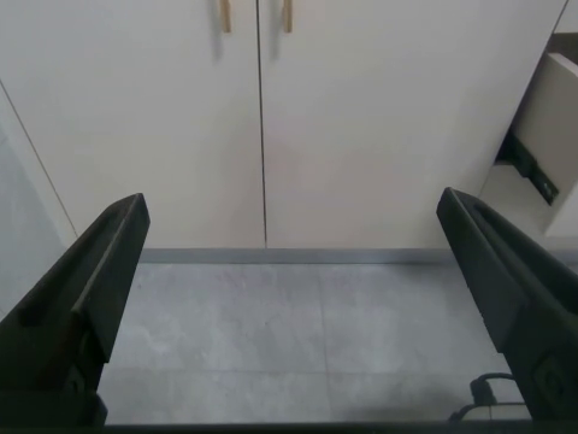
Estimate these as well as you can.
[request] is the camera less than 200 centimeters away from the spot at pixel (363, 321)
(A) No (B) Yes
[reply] (B) Yes
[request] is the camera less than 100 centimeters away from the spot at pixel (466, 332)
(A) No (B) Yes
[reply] (B) Yes
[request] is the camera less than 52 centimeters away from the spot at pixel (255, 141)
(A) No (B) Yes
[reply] (A) No
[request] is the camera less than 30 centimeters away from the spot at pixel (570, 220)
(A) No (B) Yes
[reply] (A) No
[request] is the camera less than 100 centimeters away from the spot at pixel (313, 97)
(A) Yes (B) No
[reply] (A) Yes
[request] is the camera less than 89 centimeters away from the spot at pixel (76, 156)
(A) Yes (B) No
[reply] (A) Yes
